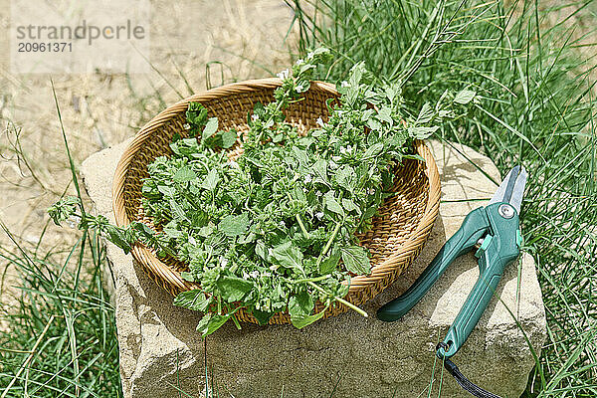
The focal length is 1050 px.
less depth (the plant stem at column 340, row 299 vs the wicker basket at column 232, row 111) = the plant stem
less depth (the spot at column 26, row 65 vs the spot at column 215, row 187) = the spot at column 215, row 187
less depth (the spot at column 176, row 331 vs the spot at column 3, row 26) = the spot at column 176, row 331
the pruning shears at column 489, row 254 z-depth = 101.0 centimetres
